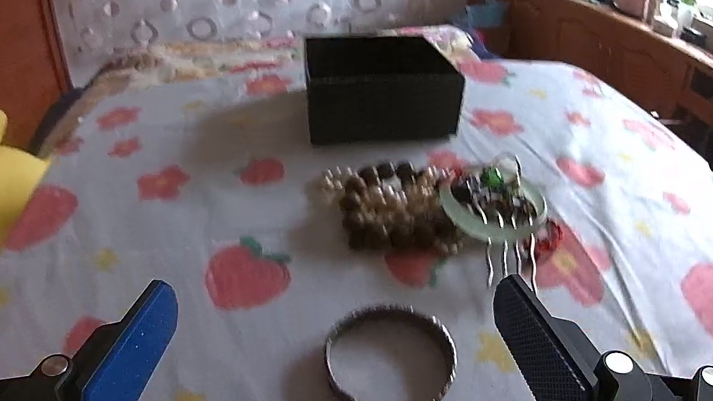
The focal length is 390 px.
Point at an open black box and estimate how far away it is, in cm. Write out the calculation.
Location: (383, 88)
Edge pixels: (306, 91), (464, 83)
Size in the image = sqrt((464 - 306)^2 + (91 - 83)^2) = 158 px
Real size: about 12.5 cm
Distance = focal length * real size / size in the image = 390 * 12.5 / 158 = 30.9 cm
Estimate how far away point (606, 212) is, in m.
0.247
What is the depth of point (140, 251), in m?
0.224
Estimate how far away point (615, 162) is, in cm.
30.1
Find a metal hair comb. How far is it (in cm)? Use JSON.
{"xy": [506, 250], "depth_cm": 22.1}
